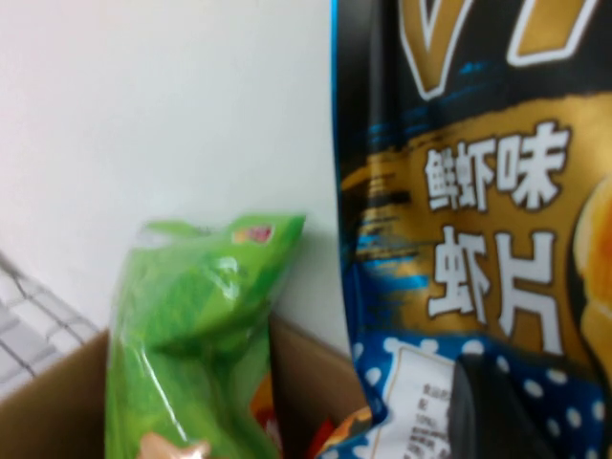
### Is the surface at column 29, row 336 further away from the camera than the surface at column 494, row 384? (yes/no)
Yes.

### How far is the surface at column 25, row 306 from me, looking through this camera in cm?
Roughly 47.9cm from the viewpoint.

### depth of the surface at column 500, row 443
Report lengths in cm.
The depth is 8.2cm.

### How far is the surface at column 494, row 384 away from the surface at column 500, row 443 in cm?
About 1.8cm.

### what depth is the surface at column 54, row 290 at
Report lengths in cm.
Its depth is about 49.5cm.

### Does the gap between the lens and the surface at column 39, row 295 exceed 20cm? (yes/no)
Yes.

